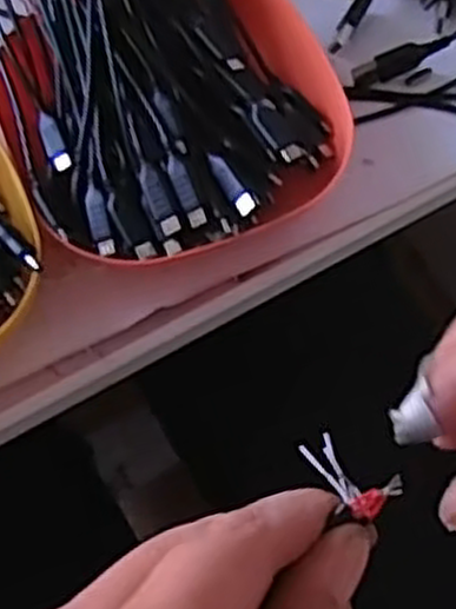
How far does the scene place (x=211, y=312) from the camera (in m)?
0.393

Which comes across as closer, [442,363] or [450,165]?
[442,363]

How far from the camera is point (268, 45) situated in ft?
1.370

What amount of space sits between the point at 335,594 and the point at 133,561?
0.151ft

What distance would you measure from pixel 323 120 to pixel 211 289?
0.088 m

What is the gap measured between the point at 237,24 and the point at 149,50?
49 mm

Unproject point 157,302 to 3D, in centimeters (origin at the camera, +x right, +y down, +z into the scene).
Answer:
(-2.8, -0.1, 38.5)

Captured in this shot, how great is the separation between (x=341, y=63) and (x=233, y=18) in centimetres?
5.6

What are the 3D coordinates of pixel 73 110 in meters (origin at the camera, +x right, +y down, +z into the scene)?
(-0.063, -0.080, 0.396)

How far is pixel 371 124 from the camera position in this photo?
0.426m

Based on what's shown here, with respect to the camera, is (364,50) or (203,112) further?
(364,50)

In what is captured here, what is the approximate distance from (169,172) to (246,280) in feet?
0.191

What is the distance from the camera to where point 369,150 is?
16.48 inches

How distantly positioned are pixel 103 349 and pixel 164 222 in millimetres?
58

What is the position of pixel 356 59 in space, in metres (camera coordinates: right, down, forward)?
(0.061, -0.115, 0.441)

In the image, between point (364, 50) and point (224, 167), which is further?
point (364, 50)

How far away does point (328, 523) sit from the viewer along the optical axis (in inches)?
8.51

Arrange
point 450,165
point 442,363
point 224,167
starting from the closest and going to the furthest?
point 442,363
point 224,167
point 450,165

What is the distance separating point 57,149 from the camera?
1.276 feet

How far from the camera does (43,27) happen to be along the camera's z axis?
41.1cm

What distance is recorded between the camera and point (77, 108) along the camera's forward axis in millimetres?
394

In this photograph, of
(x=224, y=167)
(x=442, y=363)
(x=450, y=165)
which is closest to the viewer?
(x=442, y=363)

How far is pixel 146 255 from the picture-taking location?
37.0 cm
